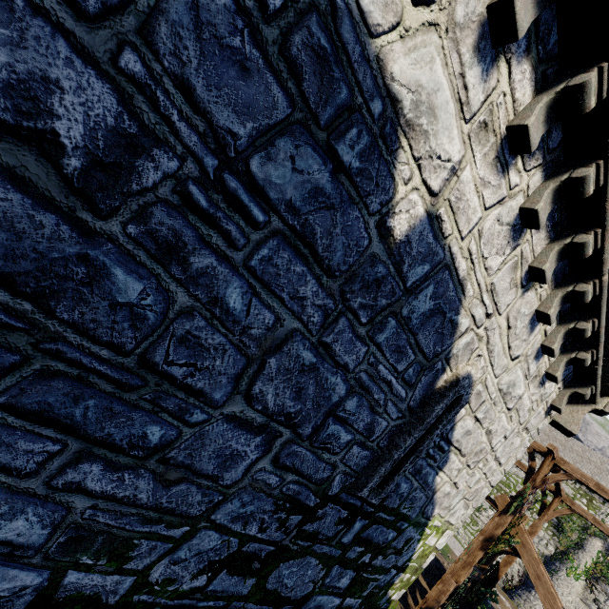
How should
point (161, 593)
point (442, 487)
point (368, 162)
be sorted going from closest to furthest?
point (368, 162), point (161, 593), point (442, 487)

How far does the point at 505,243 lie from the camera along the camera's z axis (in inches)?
146

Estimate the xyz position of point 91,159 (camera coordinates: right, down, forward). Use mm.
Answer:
(-1138, -776, 1629)

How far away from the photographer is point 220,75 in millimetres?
1759

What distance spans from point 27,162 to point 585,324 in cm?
717

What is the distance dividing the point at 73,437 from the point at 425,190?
3.44 meters

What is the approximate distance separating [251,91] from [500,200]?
9.58 ft

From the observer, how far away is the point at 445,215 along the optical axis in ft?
10.0

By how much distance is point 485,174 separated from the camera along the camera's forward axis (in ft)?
10.2

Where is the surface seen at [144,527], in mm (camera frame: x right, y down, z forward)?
(-1424, 1982, 2705)

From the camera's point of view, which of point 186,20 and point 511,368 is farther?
point 511,368

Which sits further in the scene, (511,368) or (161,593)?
(511,368)

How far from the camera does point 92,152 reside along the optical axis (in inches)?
63.8

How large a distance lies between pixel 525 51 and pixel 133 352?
4177mm

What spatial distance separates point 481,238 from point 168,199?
3.26 meters

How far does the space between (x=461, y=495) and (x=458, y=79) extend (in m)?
7.18

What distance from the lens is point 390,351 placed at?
3.43m

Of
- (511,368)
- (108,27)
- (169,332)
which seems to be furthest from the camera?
(511,368)

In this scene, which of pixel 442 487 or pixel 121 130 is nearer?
pixel 121 130

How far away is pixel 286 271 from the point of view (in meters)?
2.44

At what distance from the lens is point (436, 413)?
420 cm

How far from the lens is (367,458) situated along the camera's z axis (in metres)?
4.04

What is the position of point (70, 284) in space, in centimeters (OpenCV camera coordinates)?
(-137, -12, 179)
